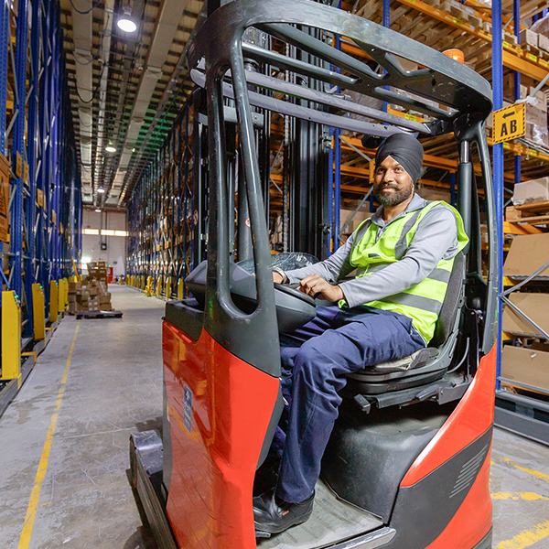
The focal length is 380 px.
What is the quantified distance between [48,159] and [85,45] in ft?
12.5

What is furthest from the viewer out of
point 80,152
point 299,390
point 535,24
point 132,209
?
point 132,209

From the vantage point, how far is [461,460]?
171 centimetres

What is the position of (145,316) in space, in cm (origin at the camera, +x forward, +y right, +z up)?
(1117, -378, -122)

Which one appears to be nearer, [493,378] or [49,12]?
[493,378]

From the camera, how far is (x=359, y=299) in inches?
66.7

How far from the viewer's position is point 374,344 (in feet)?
5.16

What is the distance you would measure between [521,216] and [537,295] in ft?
3.50

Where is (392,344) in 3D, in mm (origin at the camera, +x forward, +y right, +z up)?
(1630, 504, -300)

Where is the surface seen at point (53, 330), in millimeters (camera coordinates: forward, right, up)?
(8242, -4791, -1220)

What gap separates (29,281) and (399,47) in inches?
268

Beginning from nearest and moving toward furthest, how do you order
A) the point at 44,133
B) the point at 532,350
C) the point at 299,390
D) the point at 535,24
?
the point at 299,390 → the point at 532,350 → the point at 535,24 → the point at 44,133

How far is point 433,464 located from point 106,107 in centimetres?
1726

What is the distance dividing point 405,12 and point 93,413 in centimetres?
648

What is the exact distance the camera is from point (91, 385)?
4.65 meters

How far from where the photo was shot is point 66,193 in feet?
50.2

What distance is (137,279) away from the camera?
85.5 ft

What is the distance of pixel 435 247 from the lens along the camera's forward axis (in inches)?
69.3

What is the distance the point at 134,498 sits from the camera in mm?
2463

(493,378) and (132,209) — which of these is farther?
(132,209)

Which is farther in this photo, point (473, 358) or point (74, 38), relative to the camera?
point (74, 38)

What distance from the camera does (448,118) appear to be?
7.06 feet

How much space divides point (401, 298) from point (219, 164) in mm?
1096
